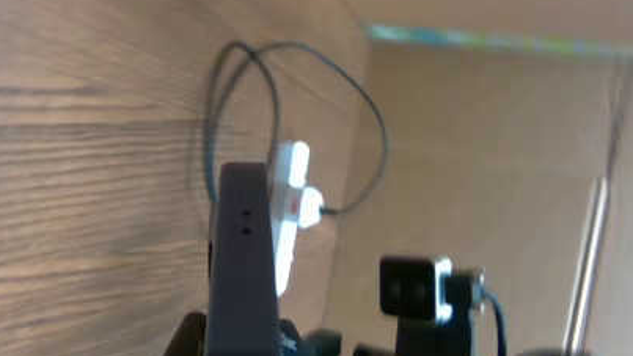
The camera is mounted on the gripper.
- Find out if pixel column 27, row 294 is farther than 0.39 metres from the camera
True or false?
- false
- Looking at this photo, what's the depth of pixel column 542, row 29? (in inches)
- roughly 34.3 inches
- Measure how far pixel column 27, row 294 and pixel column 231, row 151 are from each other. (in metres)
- roughly 0.278 metres
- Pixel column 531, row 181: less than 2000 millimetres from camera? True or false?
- true
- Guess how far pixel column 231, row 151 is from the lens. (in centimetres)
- roughly 54.5 centimetres
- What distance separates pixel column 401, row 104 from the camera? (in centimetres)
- roughly 103.9 centimetres
